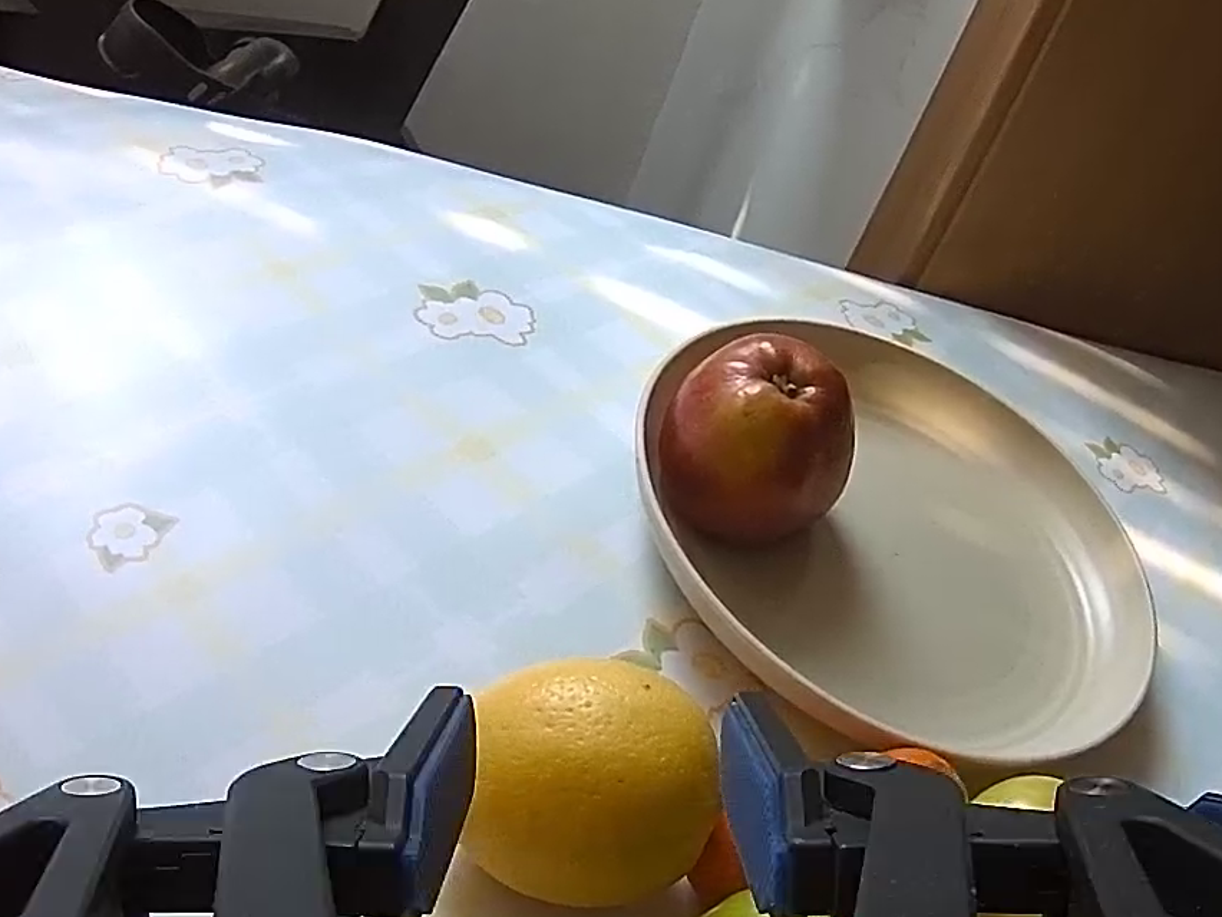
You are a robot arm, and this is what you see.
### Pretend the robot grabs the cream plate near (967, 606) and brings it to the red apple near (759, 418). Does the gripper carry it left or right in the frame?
left

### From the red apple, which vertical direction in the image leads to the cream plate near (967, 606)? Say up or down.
down

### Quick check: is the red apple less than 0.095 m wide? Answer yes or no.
Yes.

